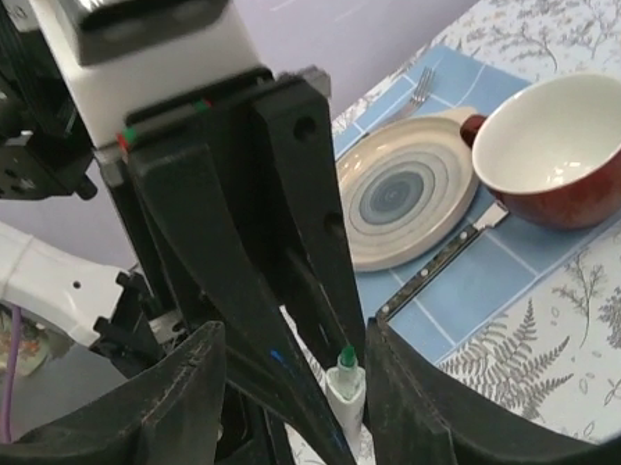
[request] Is the surface at [275, 217] nearer the camera than the surface at [596, 229] is? (Y/N)
[reply] Y
[request] i need the depth for the surface at [427, 85]
Give it in inches. Number only.
[reply] 25.2
[request] Work out whether the surface at [313, 387] or the surface at [411, 172] is the more distant one.
[reply] surface at [411, 172]
[request] Judging from the image, how far is the surface at [427, 85] from the surface at [411, 172] (inches)? Number only.
[reply] 5.5
[request] Depth to the surface at [553, 208], please. Give it in inches. Number only.
[reply] 14.9
[request] What distance separates the surface at [306, 317] from the camera (inches)? Number only.
[reply] 7.6
[request] In three-dimensional space, how far apart are the surface at [313, 387] and the surface at [596, 229] (inches)? Number only.
[reply] 12.8
